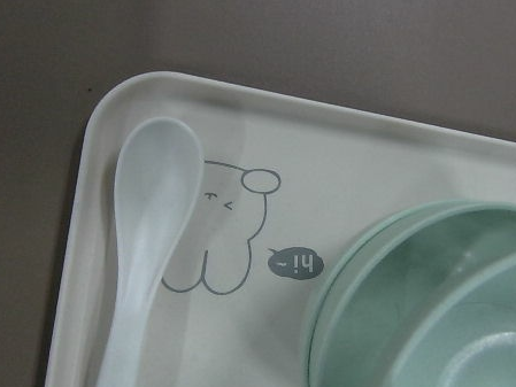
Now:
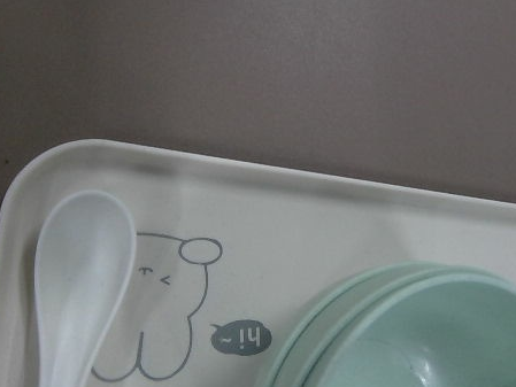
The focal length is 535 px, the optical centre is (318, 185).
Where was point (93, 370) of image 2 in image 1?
[163, 280]
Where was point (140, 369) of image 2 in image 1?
[204, 283]
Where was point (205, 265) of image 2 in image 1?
[264, 195]
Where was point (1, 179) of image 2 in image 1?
[86, 105]
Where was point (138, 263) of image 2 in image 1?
[204, 187]
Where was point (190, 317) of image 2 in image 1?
[249, 241]
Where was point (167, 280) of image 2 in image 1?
[229, 206]
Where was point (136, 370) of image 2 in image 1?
[200, 284]
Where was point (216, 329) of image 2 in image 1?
[273, 253]
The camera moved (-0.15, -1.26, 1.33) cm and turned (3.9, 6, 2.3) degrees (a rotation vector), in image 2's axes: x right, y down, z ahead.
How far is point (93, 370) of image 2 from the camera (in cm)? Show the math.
Same point in image 1: (163, 280)
Lens distortion: small
Corrected for the turn = (163, 280) rotated by (-3.9, -6, -2.3) degrees = (102, 330)
Parallax in y = 330 − 370 = -40 px
Pixels from centre = 330 − 185 = 145 px
Depth = (focal length × move down − pixels from centre × move ahead) / parallax = (535 × (-1.26) − 145 × 1.33) / (-40) = (-674.1 − 192.85) / (-40) = -866.95 / (-40) = 21.7 cm
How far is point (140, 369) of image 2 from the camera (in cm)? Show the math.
Same point in image 1: (204, 283)
Lens distortion: small
Corrected for the turn = (204, 283) rotated by (-3.9, -6, -2.3) degrees = (147, 330)
Parallax in y = 330 − 369 = -39 px
Pixels from centre = 330 − 185 = 145 px
Depth = (focal length × move down − pixels from centre × move ahead) / parallax = (535 × (-1.26) − 145 × 1.33) / (-39) = (-674.1 − 192.85) / (-39) = -866.95 / (-39) = 22.2 cm
